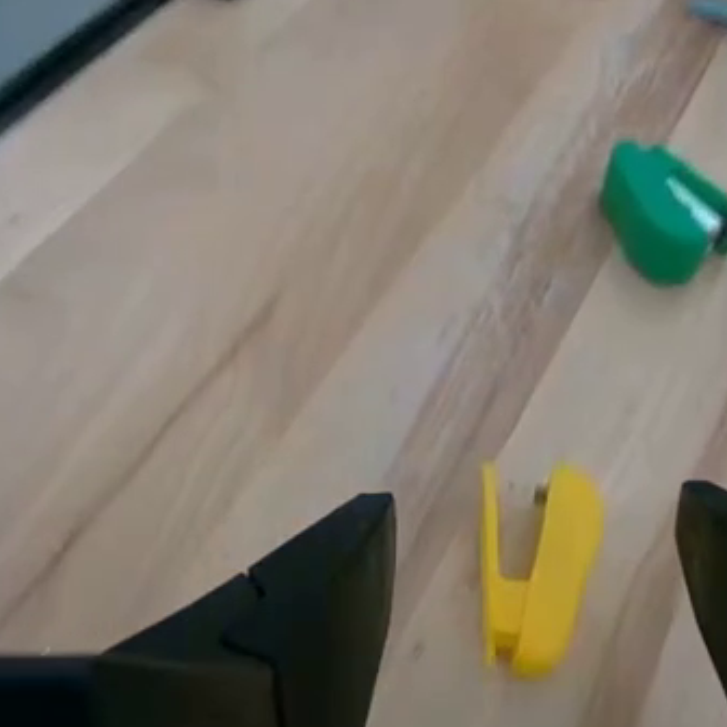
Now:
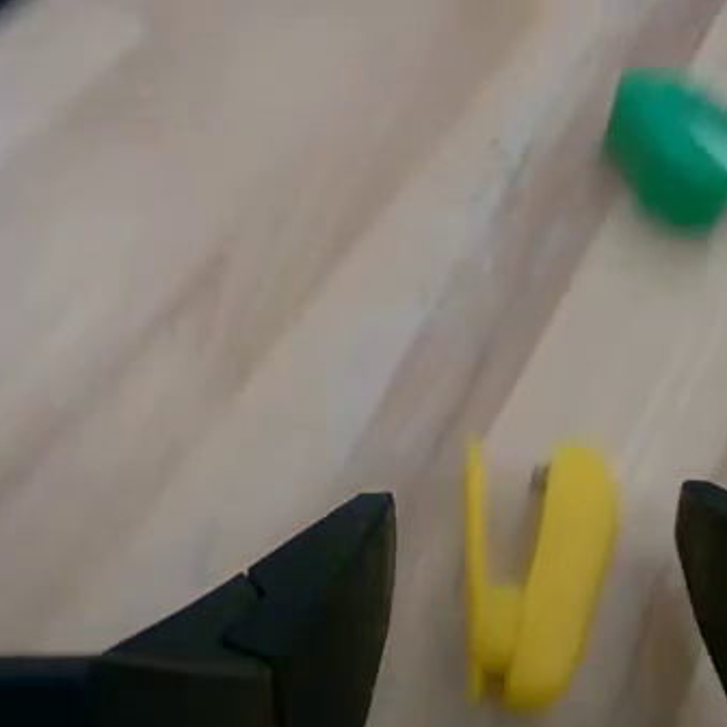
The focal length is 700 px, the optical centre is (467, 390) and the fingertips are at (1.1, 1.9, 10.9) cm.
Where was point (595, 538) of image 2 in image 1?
[585, 541]
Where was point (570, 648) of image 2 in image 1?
[564, 629]
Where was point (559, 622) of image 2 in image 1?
[556, 608]
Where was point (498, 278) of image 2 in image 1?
[507, 321]
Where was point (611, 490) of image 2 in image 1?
[598, 503]
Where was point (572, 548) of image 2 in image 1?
[566, 550]
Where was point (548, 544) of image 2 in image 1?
[547, 546]
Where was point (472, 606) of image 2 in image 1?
[486, 597]
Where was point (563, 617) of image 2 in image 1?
[559, 605]
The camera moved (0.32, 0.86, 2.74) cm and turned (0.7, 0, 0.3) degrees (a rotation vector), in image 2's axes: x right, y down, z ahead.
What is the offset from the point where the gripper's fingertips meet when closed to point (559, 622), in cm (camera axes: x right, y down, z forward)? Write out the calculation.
In image 1: (556, 608)
Lens distortion: small
With the camera's turn undone = (556, 608) rotated by (-0.7, 0, -0.3) degrees = (558, 617)
Shift in y = 617 - 622 = -5 px, too small to triangulate
Depth ≈ 10.0 cm
Right of the camera = (x - centre x) · depth / focal length = (559 - 467) · 10.0 / 700 = 1.3 cm
Down from the camera = (y - centre y) · depth / focal length = (622 - 390) · 10.0 / 700 = 3.3 cm
From the fingertips = (right, down, depth) - fingertips = (1.3, 3.3, 10.0) - (1.1, 1.9, 10.9) = (0.2, 1.4, -0.9) cm
Is that point where the fingertips would close? maybe
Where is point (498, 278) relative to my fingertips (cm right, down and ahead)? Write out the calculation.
In image 1: (507, 321)
Lens distortion: small
With the camera's turn undone = (507, 321) rotated by (-0.7, 0, -0.3) degrees = (507, 329)
Shift in y = 329 - 278 = 51 px
Pixels from centre = 329 - 390 = -61 px
Depth = (focal length · move down - pixels from centre · move ahead) / shift = (700 · 0.86 - (-61) · 2.74) / 51 = (602 - (-167.14)) / 51 = 769.14 / 51 = 15.1 cm
Right of the camera = (x - centre x) · depth / focal length = (498 - 467) · 15.1 / 700 = 0.7 cm
Down from the camera = (y - centre y) · depth / focal length = (278 - 390) · 15.1 / 700 = -2.4 cm
From the fingertips = (right, down, depth) - fingertips = (0.7, -2.4, 15.1) - (1.1, 1.9, 10.9) = (-0.4, -4.3, 4.2) cm
Is that point where the fingertips would close? no
